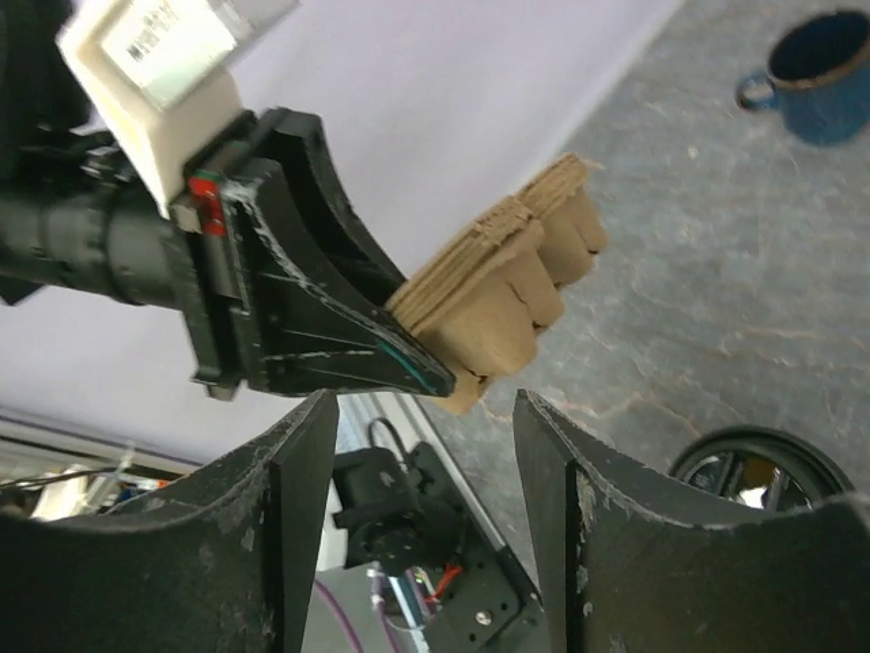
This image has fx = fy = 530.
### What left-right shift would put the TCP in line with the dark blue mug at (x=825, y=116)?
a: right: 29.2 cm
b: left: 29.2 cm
a

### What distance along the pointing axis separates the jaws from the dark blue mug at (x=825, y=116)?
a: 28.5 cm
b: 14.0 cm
a

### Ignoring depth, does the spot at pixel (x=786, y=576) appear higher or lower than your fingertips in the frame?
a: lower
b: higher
a

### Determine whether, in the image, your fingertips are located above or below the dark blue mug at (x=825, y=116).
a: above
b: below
b

